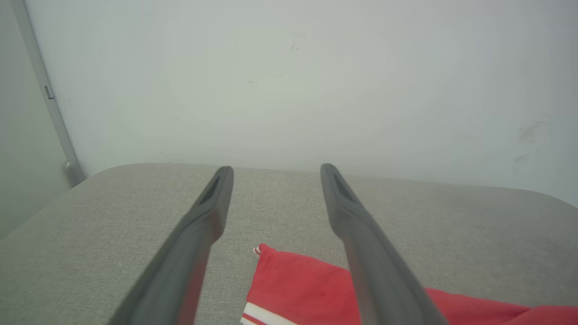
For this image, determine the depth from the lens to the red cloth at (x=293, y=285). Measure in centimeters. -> 23.3 cm
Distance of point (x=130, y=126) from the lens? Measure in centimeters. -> 64.0 cm
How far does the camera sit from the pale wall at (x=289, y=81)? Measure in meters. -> 0.578 m
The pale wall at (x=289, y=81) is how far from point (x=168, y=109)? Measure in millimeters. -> 347 mm
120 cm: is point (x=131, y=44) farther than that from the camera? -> no
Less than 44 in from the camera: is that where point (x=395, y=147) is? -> yes
